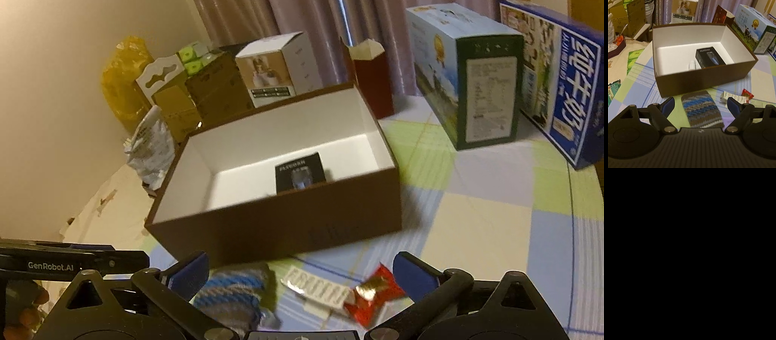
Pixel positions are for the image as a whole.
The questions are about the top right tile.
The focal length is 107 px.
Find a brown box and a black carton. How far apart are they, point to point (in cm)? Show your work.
Brown box: pixel (701, 80), depth ~ 31.6 cm
Black carton: pixel (709, 59), depth ~ 40.1 cm
Gap across the image ~ 8.1 cm
Depth gap = 40.1 - 31.6 = 8.5 cm
Distance = sqrt(gap across the image**2 + depth gap**2) = sqrt(8.1**2 + 8.5**2) = 11.7 cm
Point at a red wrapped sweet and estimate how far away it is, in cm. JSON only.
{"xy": [747, 95], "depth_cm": 36.4}
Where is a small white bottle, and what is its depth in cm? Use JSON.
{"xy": [692, 65], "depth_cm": 39.3}
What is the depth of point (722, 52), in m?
0.514
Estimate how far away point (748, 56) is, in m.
0.389
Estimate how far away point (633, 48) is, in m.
0.784
